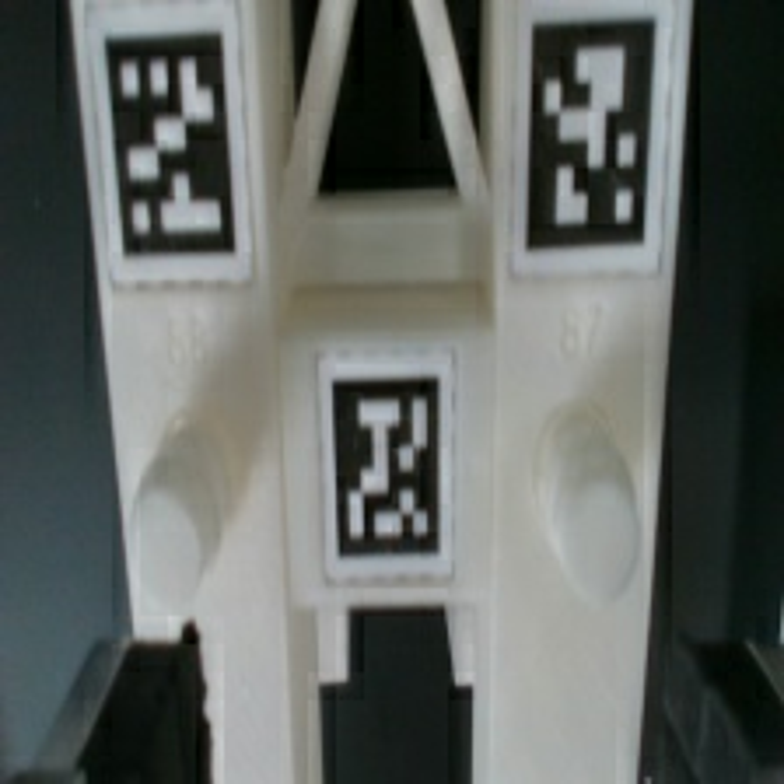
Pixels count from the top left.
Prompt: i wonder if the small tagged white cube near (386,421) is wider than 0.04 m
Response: No

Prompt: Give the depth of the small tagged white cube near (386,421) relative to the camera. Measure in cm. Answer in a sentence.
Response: Measured from the camera, the small tagged white cube near (386,421) is 9.7 cm away.

